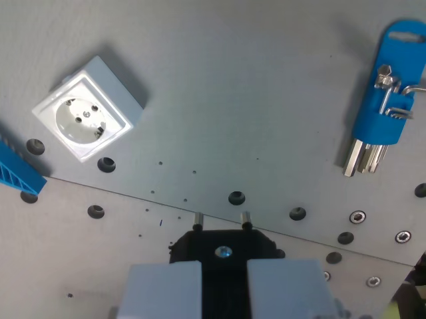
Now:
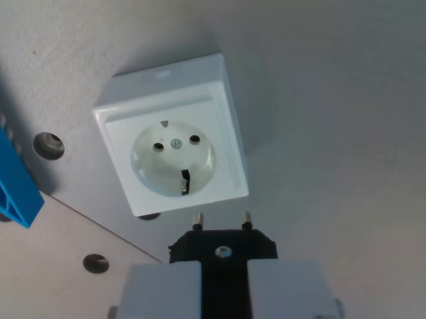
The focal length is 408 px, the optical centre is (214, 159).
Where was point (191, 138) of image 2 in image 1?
[92, 108]
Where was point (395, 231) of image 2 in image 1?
[263, 122]
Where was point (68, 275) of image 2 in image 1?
[83, 226]
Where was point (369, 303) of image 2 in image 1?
[279, 179]
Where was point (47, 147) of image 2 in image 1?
[37, 148]
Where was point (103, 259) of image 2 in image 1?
[101, 210]
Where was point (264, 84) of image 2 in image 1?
[129, 62]
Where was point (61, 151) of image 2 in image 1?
[44, 147]
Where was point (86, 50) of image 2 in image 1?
[29, 83]
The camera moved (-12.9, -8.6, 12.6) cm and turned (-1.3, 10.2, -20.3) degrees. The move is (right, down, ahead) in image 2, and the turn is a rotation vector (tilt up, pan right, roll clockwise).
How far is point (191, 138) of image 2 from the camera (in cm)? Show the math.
In image 1: (92, 108)
Lens distortion: small
Without the rotation = (92, 108) rotated by (1.3, -10.2, 20.3) degrees = (38, 40)
Shift in x = 38 - 191 = -153 px
Pixels from centre = 38 - 214 = -176 px
Depth = (focal length * move right - pixels from centre * move ahead) / shift = (408 * (-12.9) - (-176) * 12.6) / (-153) = (-5263.2 - (-2217.6)) / (-153) = -3045.6 / (-153) = 19.9 cm
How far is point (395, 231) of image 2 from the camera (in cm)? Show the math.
In image 1: (263, 122)
Lens distortion: small
Without the rotation = (263, 122) rotated by (1.3, -10.2, 20.3) degrees = (203, 120)
Shift in x = 203 - 395 = -192 px
Pixels from centre = 203 - 214 = -11 px
Depth = (focal length * move right - pixels from centre * move ahead) / shift = (408 * (-12.9) - (-11) * 12.6) / (-192) = (-5263.2 - (-138.6)) / (-192) = -5124.6 / (-192) = 26.7 cm
